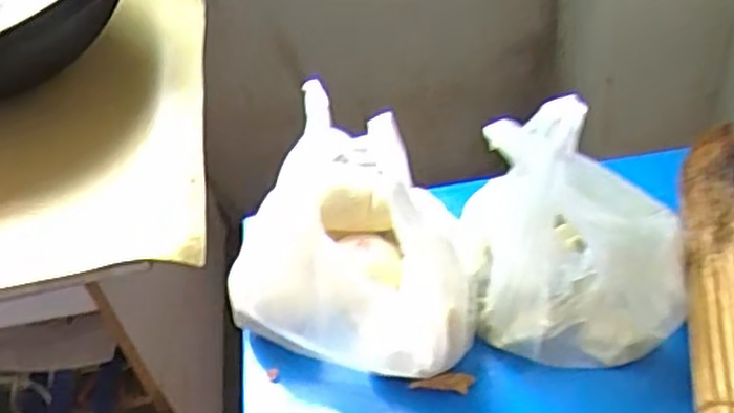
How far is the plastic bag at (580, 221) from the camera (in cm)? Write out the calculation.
Opposite edges: (573, 95), (573, 368)
True span ~ 19.8 cm
Span in pixels = 368 - 95 = 273 px
Focal length ~ 760 px
Depth = focal length * true span / span in pixels = 760 * 19.8 / 273 = 55.1 cm
